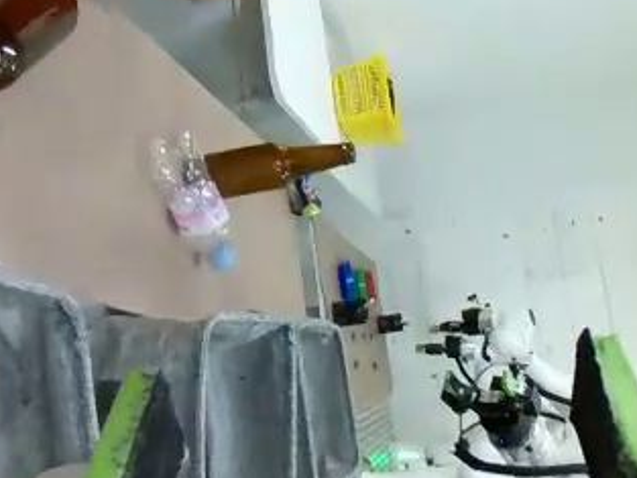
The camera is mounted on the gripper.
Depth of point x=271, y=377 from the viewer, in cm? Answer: Approximately 75.5 centimeters.
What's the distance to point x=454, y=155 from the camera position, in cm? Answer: I'd say 362.6 centimeters.
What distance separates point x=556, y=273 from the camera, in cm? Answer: About 343.8 centimeters.
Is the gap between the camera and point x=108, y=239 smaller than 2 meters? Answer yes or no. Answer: yes
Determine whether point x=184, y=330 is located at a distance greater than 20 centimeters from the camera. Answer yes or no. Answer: yes
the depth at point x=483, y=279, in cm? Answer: Somewhere near 354.6 centimeters.
